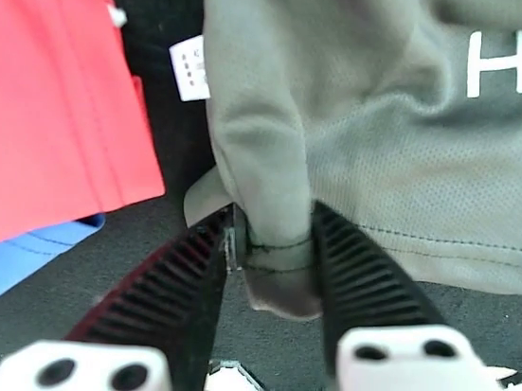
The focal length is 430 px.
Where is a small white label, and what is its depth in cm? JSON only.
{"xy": [189, 67], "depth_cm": 12.9}
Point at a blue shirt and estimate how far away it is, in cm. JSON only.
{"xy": [34, 254], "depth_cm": 12.8}
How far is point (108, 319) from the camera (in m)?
0.083
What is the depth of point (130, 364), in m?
0.072
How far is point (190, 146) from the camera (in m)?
0.149
